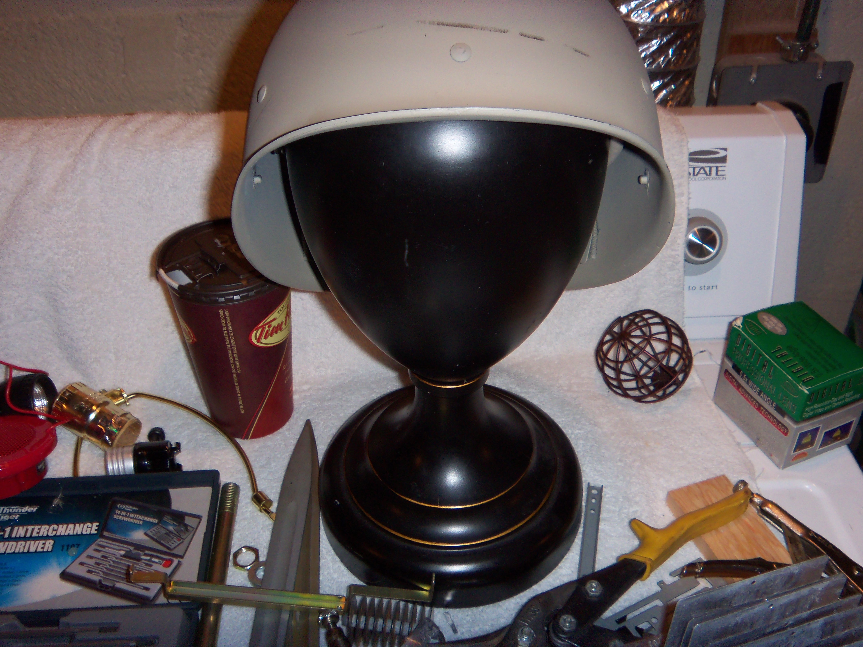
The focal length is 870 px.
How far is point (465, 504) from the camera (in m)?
0.505
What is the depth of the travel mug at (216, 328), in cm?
62.5
